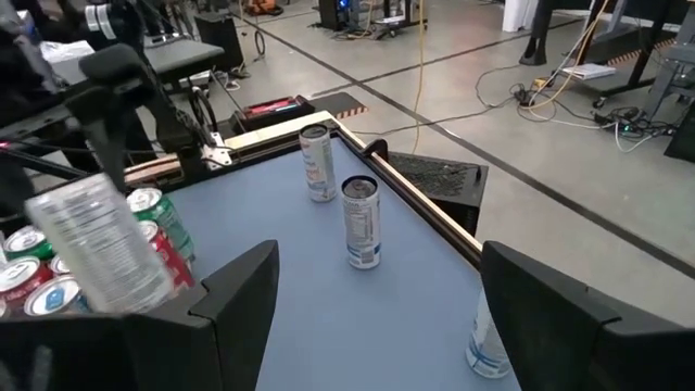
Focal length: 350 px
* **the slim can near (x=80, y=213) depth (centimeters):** 25.2
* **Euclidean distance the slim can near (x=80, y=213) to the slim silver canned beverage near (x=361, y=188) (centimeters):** 33.8
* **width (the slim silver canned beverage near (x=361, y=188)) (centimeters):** 5.1
